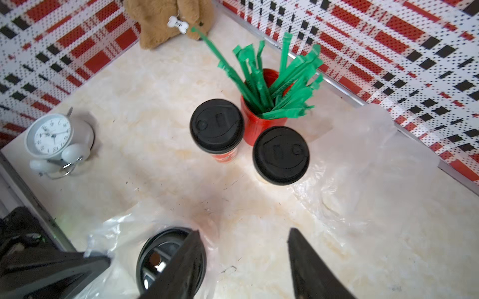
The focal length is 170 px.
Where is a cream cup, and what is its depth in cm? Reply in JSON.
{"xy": [281, 155], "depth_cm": 25.2}
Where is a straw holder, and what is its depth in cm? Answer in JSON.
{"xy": [261, 123], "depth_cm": 30.5}
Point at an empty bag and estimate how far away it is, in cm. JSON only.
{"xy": [368, 155], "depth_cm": 44.2}
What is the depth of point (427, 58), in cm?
35.3
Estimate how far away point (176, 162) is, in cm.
42.7
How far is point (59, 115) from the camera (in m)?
0.40
